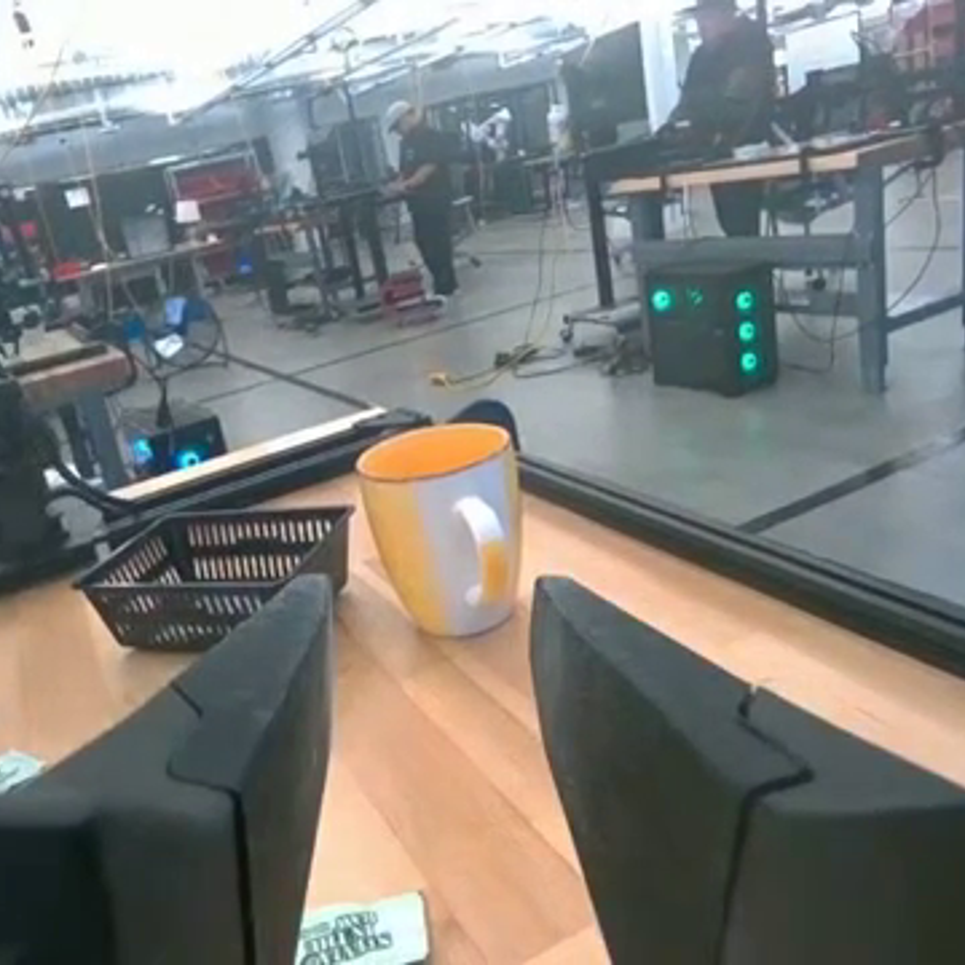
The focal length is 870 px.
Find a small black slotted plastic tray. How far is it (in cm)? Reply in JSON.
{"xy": [272, 550], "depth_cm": 60.7}
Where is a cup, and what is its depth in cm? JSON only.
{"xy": [440, 548], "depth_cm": 46.0}
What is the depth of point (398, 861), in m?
0.34
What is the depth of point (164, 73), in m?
4.38
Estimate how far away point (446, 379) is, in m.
3.83
